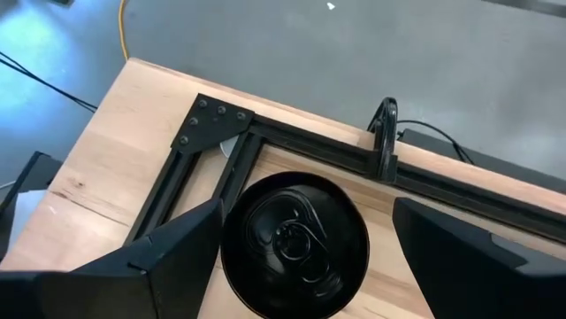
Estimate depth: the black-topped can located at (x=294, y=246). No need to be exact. 4 inches
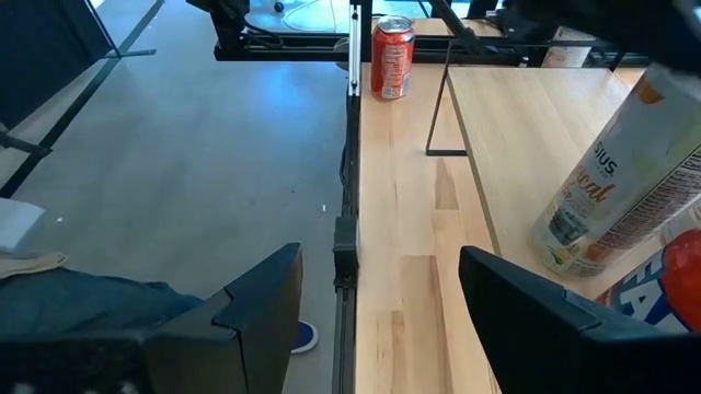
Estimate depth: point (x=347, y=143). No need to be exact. 22 inches
